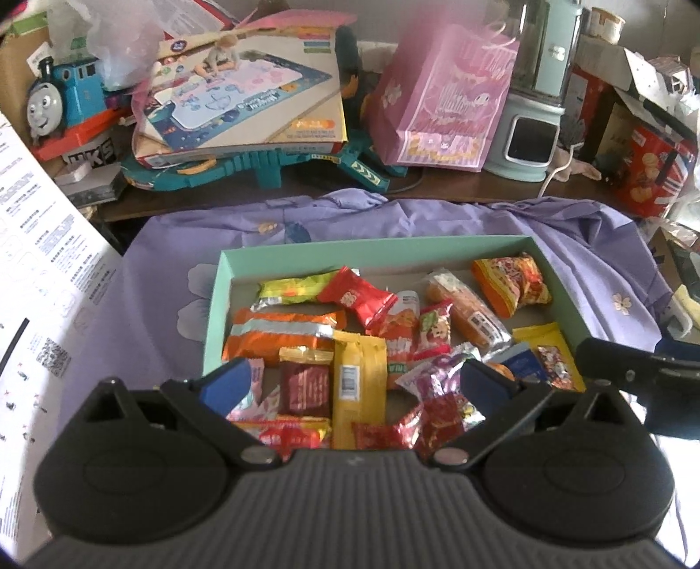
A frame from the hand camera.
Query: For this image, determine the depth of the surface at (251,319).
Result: The surface at (251,319) sits about 12.5 inches away.
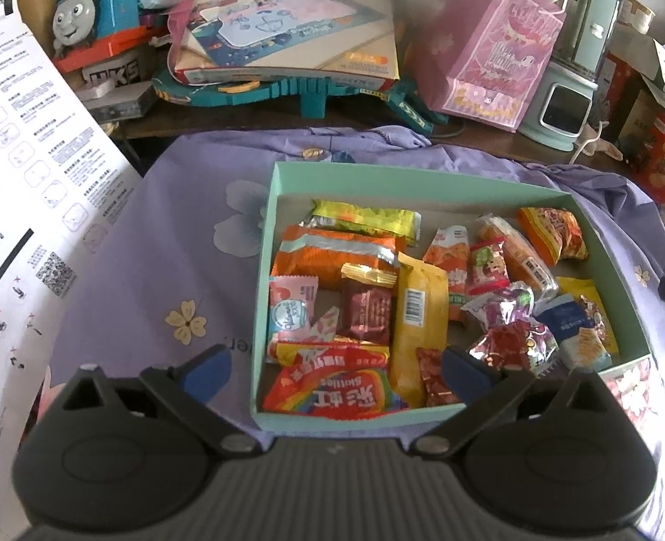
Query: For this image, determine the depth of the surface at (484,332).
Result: The surface at (484,332) sits about 9.4 inches away.
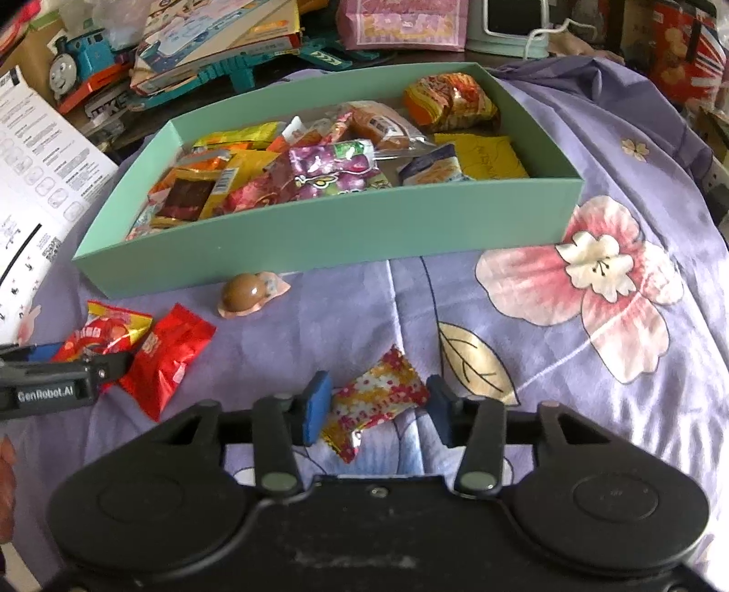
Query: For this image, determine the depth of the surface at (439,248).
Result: The surface at (439,248) sits about 8.5 inches away.
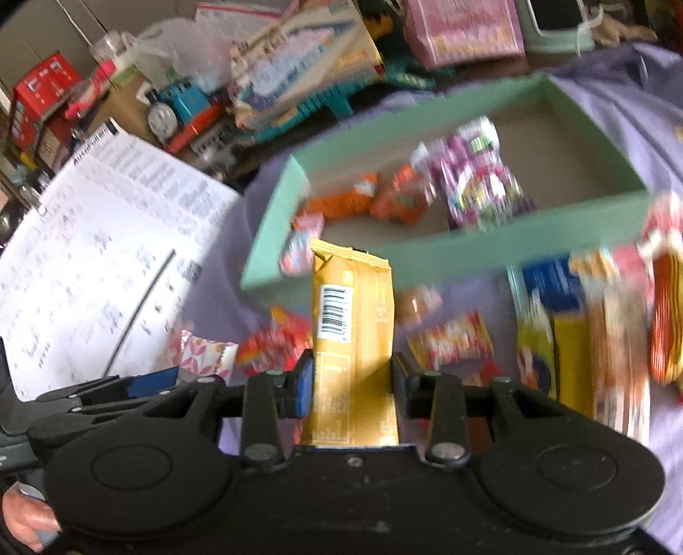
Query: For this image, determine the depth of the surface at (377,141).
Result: The surface at (377,141) sits about 15.9 inches away.
